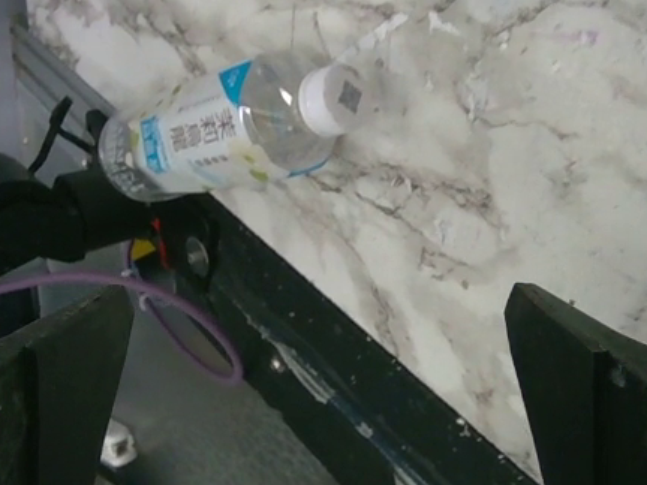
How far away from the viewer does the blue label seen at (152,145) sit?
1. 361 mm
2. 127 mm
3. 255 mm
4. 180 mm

1

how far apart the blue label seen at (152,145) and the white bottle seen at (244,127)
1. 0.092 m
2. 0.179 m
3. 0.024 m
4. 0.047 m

1

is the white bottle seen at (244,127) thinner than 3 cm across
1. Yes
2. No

2

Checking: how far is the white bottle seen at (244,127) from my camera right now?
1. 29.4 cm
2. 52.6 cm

1

